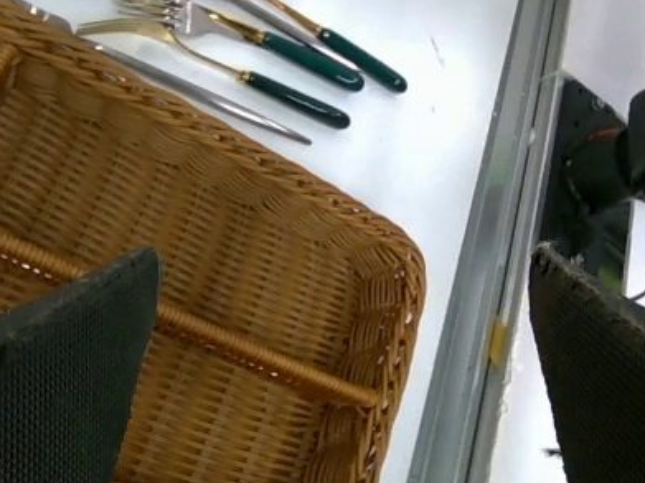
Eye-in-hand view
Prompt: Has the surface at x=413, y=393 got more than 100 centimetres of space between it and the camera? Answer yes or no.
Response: no

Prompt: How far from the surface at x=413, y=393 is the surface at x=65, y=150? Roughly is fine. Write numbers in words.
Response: twenty-eight centimetres

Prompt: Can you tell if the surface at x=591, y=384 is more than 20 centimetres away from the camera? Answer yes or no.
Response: no

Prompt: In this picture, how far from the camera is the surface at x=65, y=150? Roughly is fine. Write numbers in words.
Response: thirty-seven centimetres

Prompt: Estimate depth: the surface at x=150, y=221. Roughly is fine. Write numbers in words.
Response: thirty-nine centimetres

